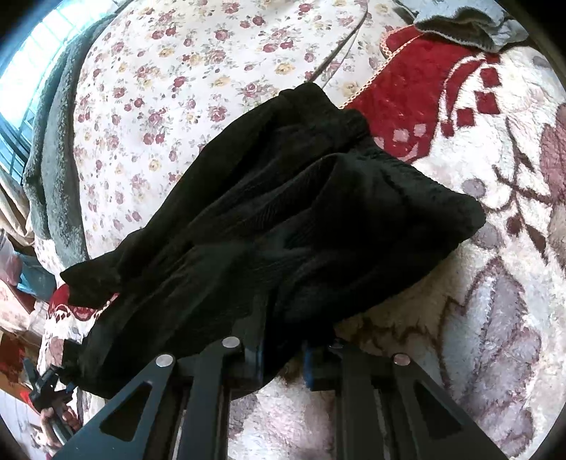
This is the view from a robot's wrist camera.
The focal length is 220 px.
<question>I'm checking: the spot at (237, 126) further than 10 centimetres from the camera? Reply YES or NO.</question>
<answer>YES.</answer>
<question>I'm checking: the spot at (282, 294) further than 28 centimetres from the camera? Reply YES or NO.</question>
<answer>NO.</answer>
<question>I'm checking: the spot at (160, 121) further than 60 centimetres from the camera? Reply YES or NO.</question>
<answer>NO.</answer>
